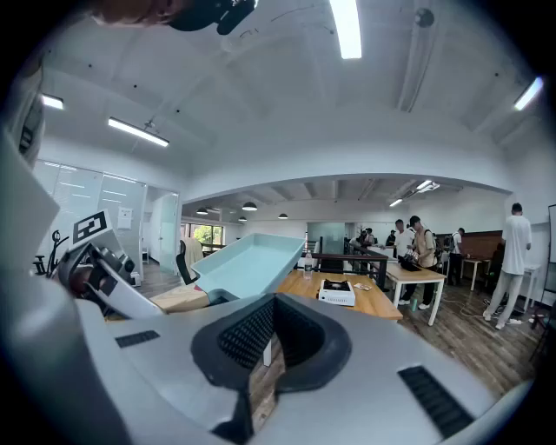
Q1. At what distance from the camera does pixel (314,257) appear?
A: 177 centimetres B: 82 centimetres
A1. A: 177 centimetres

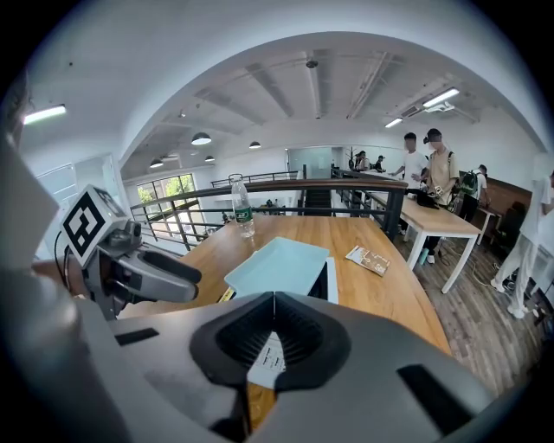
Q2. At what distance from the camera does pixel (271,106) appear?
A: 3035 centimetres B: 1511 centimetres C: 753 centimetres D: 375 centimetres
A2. D: 375 centimetres

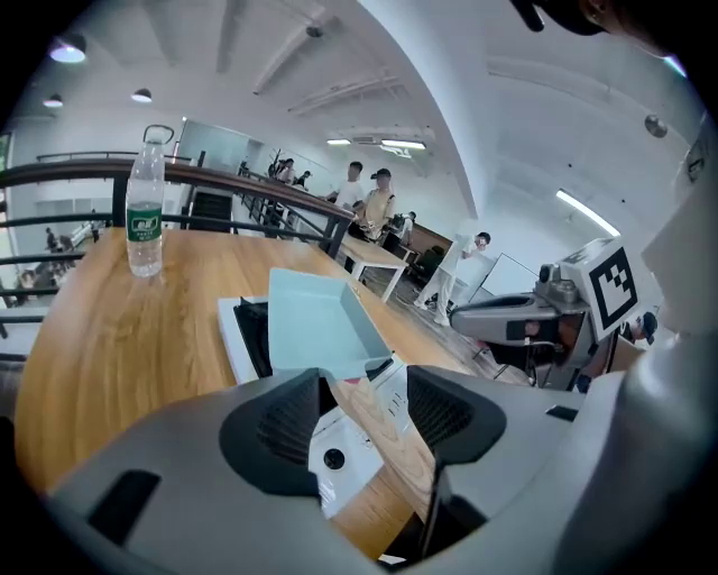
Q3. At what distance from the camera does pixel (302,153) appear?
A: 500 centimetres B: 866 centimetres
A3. A: 500 centimetres

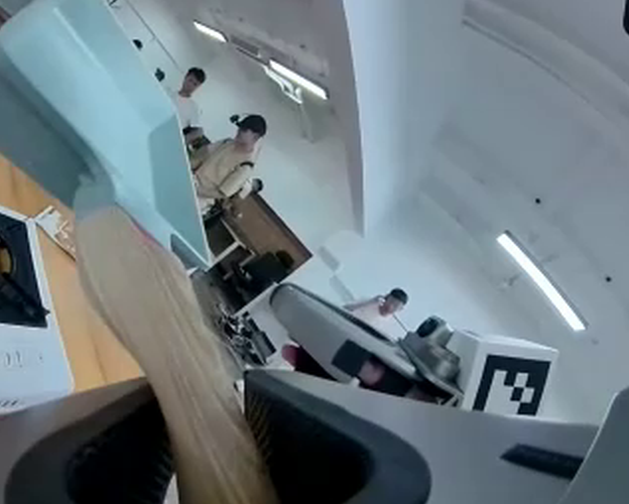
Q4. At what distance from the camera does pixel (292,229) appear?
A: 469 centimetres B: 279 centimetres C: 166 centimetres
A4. A: 469 centimetres

